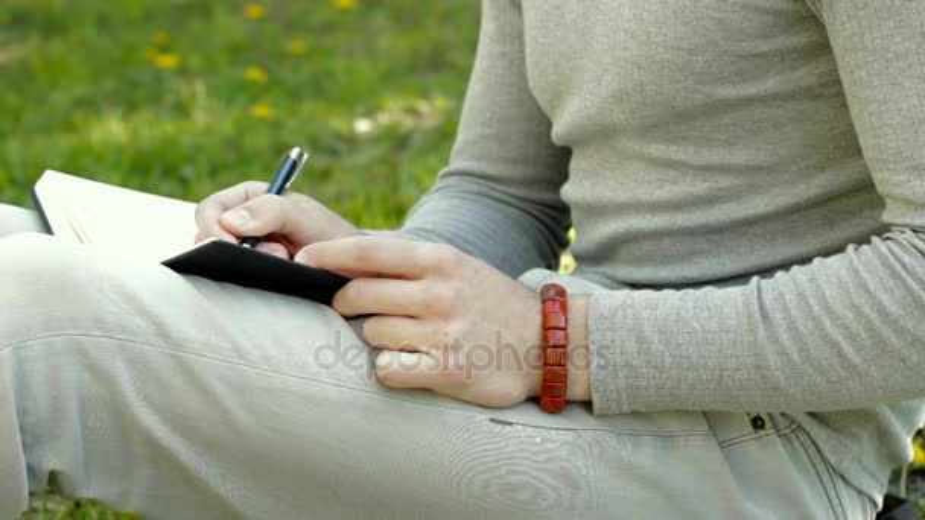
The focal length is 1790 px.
Compute the depth difference, the pen at pixel (282, 181) minus the bracelet at pixel (554, 348). [cm]
=> 15.2cm.
the notepad at pixel (166, 237) or the black notepad cover at pixel (257, 271) nearer to camera
=> The black notepad cover.
How far does point (657, 332) lie from the point of view of this shot, in cm?
=> 99.7cm.
Which is the more distant of point (893, 146) and point (175, 213)?
=> Point (175, 213).
camera to point (336, 269) distance pls
[cm]
=> 101.6cm.
